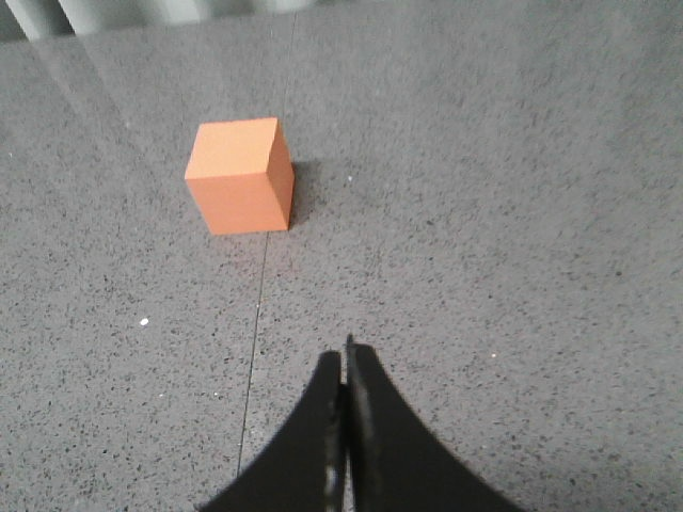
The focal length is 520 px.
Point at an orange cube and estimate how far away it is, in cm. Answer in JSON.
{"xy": [240, 173], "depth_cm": 36.0}
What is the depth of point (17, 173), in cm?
49.1
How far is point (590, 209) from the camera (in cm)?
38.0
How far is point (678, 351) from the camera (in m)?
0.307
